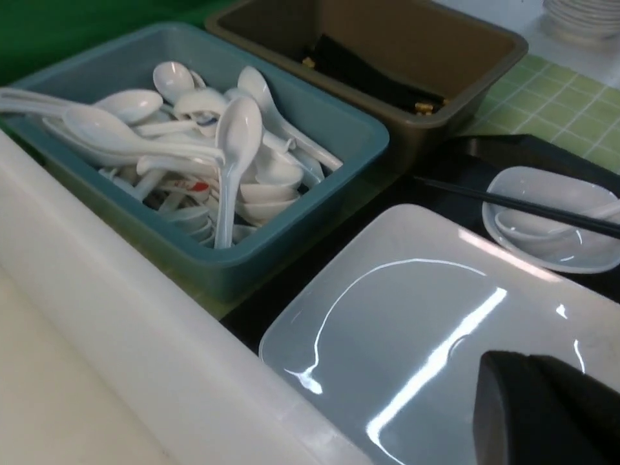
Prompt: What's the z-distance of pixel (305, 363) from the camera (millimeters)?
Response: 451 mm.

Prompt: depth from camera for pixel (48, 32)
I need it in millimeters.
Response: 569 mm.

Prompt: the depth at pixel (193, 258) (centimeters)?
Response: 40.6 cm.

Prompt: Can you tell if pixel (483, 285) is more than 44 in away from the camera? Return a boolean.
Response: False

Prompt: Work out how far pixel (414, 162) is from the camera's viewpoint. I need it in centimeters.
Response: 60.5 cm.

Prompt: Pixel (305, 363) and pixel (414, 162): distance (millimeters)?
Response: 258 mm.

